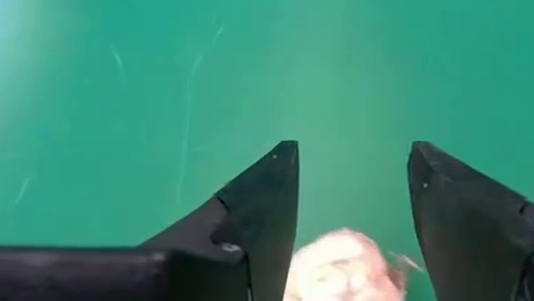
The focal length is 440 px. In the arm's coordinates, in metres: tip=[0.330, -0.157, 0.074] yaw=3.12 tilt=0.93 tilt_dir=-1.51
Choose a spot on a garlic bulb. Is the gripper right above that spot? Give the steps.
Garlic bulb: at (332, 282)
Where the gripper would land: (348, 242)
Gap right in the image ~ -0.006 m
Gap up in the image ~ -0.020 m
Image right, in the arm's axes = (cos(yaw), sin(yaw)) = (cos(3.12), sin(3.12)) = (-1.000, 0.022)
Image up, in the arm's axes = (-sin(yaw), cos(yaw)) = (-0.022, -1.000)
Move = gap right * image right + gap up * image up = -0.006 * (-1.000, 0.022) + (-0.020) * (-0.022, -1.000) = (0.006, 0.020) m
Goal = tip + move = (0.330, -0.157) + (0.006, 0.020) = (0.336, -0.137) m
Length of the move = sqrt(0.006**2 + 0.020**2) = 0.021 m
Lined up (within 0.02 m)? 0.021 >= 0.02, so no
